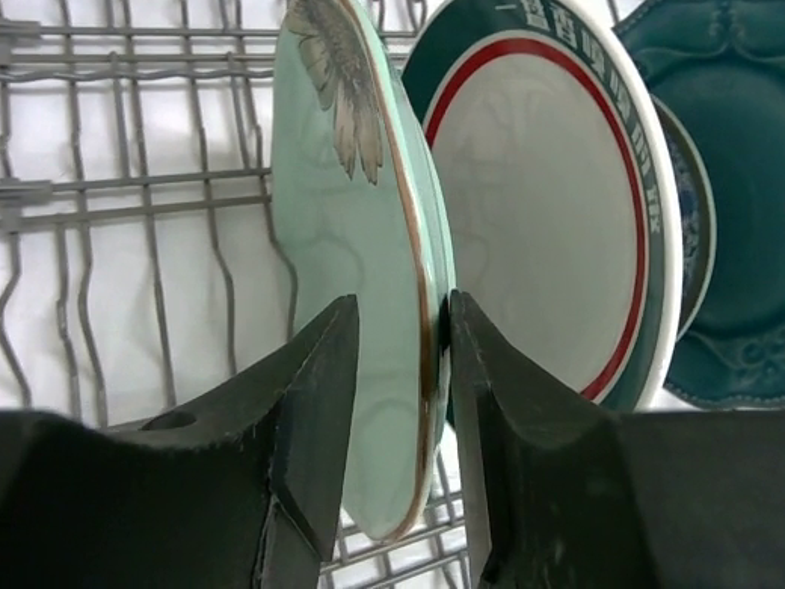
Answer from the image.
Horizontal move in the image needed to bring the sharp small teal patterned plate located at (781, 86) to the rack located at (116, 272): left.
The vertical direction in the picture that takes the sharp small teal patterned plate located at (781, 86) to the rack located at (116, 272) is down.
